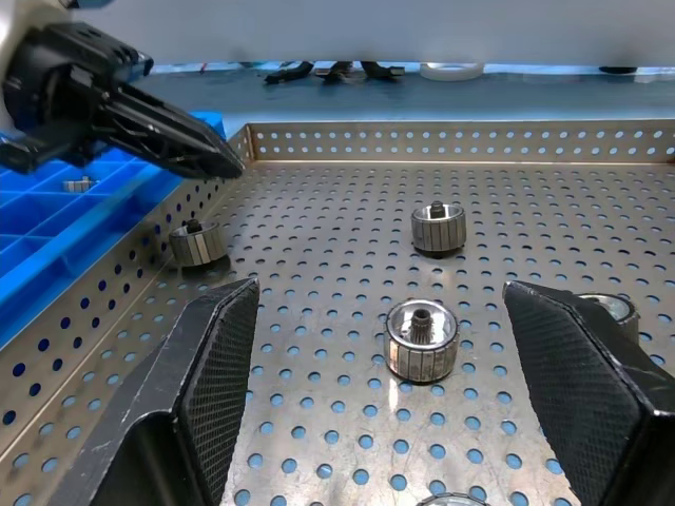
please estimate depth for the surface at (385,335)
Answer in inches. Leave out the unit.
8.0
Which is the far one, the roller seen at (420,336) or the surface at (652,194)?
surface at (652,194)
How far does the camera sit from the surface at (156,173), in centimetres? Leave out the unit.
28.5
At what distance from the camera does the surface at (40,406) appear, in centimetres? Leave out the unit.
20.1
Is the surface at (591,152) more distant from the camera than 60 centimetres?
no
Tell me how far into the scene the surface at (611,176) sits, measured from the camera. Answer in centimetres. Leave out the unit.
34.9
